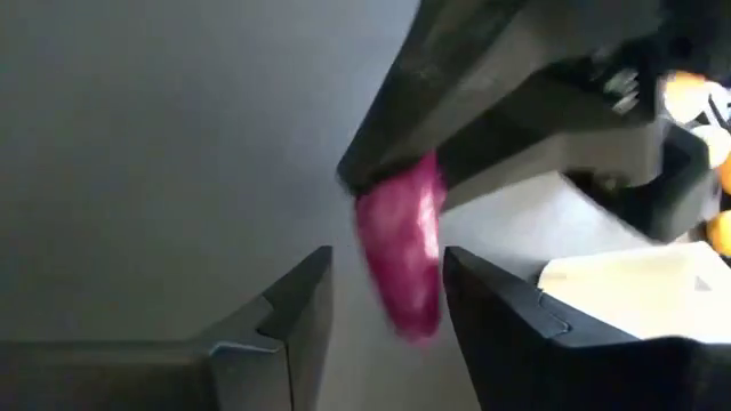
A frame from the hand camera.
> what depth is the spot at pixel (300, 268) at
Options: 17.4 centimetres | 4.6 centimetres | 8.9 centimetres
8.9 centimetres
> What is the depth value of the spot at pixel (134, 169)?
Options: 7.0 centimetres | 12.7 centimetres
12.7 centimetres
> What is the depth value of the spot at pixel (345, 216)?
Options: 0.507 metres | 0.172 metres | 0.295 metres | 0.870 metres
0.172 metres
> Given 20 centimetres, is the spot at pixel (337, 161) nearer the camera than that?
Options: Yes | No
Yes
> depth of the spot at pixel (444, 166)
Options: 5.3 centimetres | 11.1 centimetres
11.1 centimetres
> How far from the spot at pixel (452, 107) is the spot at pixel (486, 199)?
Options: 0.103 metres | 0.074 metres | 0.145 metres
0.145 metres
